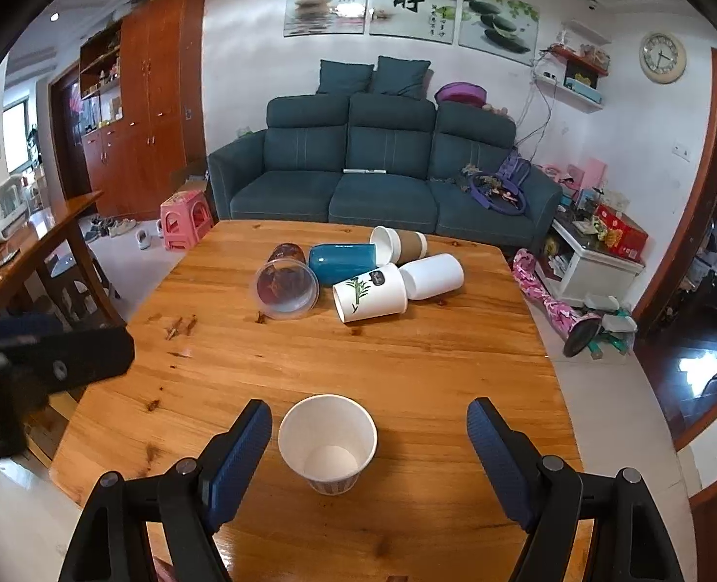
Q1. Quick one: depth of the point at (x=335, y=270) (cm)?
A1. 44 cm.

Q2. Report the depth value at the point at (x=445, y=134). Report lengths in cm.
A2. 173 cm.

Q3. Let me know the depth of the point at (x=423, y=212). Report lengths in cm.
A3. 148 cm.

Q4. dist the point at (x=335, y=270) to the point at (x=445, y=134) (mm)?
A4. 1742 mm.

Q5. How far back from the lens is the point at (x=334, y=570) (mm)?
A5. 168 mm.

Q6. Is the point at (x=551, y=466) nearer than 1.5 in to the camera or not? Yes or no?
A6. No.

